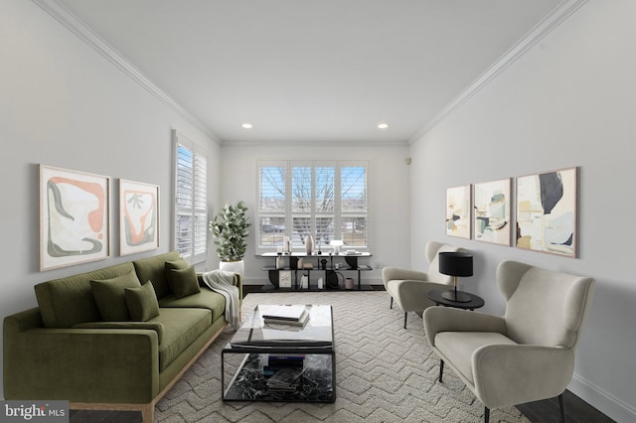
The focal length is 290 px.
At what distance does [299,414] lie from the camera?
2.13 metres

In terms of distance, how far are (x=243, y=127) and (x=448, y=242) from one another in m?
3.95

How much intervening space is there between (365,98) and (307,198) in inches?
105

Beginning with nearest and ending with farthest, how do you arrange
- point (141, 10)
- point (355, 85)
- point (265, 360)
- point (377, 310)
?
1. point (141, 10)
2. point (265, 360)
3. point (355, 85)
4. point (377, 310)

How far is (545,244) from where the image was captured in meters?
2.57

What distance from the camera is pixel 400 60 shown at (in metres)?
3.05

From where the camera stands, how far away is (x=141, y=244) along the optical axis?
345 centimetres

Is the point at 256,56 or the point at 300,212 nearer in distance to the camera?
the point at 256,56

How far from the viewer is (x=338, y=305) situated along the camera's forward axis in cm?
472

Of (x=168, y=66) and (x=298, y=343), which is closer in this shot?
(x=298, y=343)

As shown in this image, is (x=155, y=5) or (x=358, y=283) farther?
(x=358, y=283)

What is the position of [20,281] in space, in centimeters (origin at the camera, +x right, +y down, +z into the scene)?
(-211, 50, 209)

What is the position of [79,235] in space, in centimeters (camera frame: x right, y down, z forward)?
(-207, 21, 254)

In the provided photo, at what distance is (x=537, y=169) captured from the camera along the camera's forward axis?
268 centimetres

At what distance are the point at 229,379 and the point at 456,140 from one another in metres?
4.05

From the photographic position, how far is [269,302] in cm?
481

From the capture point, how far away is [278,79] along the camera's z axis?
3.46 metres

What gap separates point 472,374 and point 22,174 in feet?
11.2

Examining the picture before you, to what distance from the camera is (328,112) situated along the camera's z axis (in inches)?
179

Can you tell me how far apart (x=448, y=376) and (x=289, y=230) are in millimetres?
4102

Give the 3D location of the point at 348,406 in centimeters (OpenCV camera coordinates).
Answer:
(23, 148, 222)

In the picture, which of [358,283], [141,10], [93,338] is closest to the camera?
[93,338]

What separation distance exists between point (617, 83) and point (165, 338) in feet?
12.1
